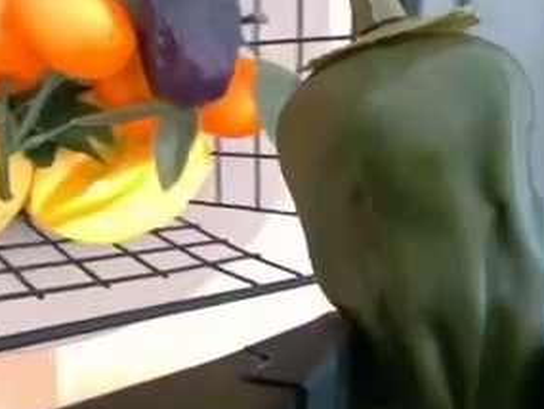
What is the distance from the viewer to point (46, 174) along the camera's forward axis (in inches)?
10.98

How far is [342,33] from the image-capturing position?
17.11 inches

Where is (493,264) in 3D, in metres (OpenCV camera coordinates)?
(0.031, 0.008, 0.082)

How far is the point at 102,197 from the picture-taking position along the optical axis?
0.284 metres

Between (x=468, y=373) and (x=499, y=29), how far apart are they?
2.049 meters

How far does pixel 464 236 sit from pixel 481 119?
16mm

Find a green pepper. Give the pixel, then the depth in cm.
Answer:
[426, 174], 8.1 cm

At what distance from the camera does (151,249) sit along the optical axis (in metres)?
0.367

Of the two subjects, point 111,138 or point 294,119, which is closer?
point 294,119

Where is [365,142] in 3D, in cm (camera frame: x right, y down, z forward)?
(1.3, -0.8, 8.4)

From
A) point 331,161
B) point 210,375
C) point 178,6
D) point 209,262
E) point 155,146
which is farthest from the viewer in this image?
point 209,262

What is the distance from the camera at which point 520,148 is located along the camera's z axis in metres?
0.083

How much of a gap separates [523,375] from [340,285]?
3.0 centimetres

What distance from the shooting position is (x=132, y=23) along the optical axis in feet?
0.775

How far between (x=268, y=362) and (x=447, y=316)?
2.7 centimetres

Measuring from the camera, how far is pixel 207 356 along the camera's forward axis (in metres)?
0.399

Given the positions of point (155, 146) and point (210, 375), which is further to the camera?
point (155, 146)

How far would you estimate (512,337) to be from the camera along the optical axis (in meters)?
0.081
